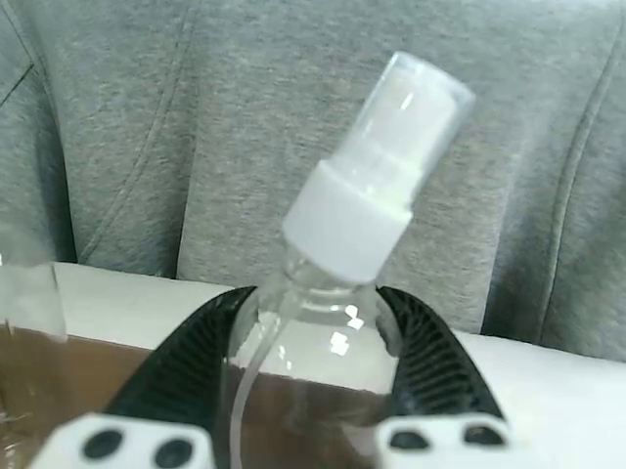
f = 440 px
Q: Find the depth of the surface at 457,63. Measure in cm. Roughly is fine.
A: ~19 cm
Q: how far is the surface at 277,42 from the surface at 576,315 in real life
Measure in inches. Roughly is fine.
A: ~8 in
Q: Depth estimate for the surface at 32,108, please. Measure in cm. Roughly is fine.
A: ~30 cm
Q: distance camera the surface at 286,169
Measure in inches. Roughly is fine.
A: ~9 in
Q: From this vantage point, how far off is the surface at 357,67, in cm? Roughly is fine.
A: ~20 cm
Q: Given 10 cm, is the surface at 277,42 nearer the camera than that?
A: Nope
